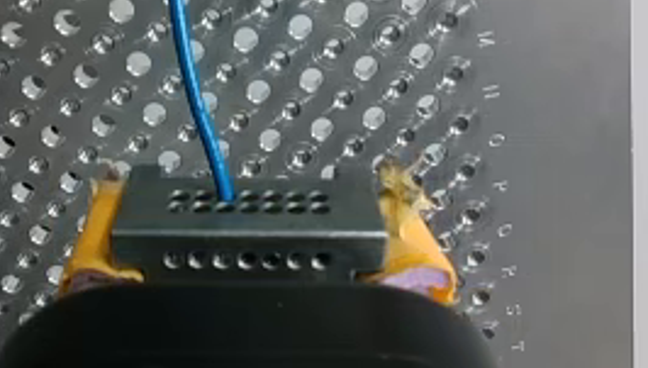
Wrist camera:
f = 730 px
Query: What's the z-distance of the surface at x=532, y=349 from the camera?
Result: 36.6 cm
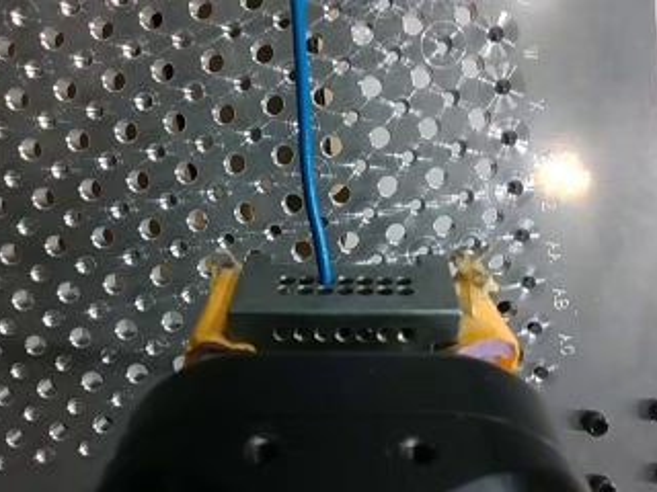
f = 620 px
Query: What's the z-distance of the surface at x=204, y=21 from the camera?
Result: 25.5 cm
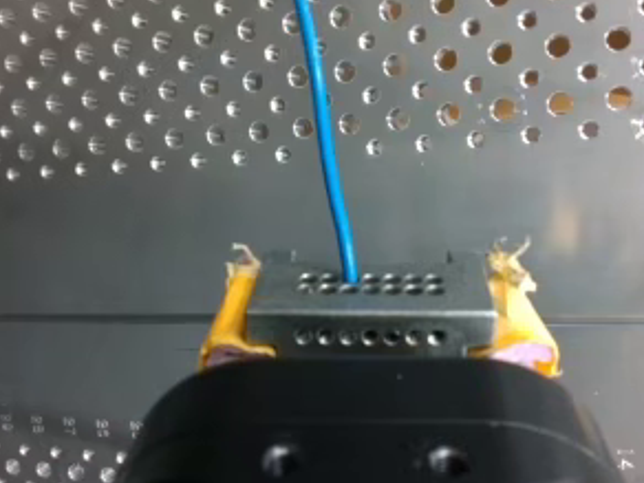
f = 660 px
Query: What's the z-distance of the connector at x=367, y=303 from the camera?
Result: 11.1 cm
